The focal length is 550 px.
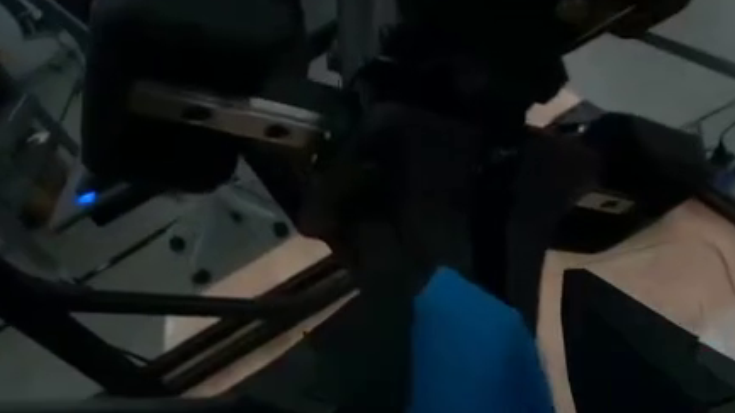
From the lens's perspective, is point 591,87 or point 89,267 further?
point 89,267

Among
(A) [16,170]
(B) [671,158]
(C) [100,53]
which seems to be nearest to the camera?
(C) [100,53]

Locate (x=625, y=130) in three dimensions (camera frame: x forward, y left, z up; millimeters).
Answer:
(178, -88, 26)

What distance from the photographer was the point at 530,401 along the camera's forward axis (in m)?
0.097

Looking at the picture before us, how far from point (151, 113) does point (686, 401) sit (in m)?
0.126

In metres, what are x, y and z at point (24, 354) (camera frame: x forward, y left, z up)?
(2.730, 1.588, -0.688)

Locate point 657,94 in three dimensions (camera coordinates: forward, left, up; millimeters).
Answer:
(1927, -1077, 416)

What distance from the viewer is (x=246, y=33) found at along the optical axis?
123mm

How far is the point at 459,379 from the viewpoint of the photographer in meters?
0.096

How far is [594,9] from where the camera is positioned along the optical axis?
0.459 ft

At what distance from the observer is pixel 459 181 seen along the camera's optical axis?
0.457 ft

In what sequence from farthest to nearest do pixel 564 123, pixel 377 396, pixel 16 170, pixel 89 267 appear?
pixel 16 170
pixel 89 267
pixel 564 123
pixel 377 396

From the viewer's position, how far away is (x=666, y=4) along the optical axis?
13.2cm

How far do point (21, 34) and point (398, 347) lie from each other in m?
5.727

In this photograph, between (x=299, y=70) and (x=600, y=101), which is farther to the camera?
(x=600, y=101)

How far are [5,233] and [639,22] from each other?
3328mm

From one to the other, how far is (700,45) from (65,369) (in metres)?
2.945

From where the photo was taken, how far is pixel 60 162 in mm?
3500

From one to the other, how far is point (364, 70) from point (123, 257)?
296.0 centimetres

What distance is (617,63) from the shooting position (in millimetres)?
2179

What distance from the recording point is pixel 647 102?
1.914m

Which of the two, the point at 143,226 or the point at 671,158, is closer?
the point at 671,158

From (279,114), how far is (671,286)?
533 millimetres
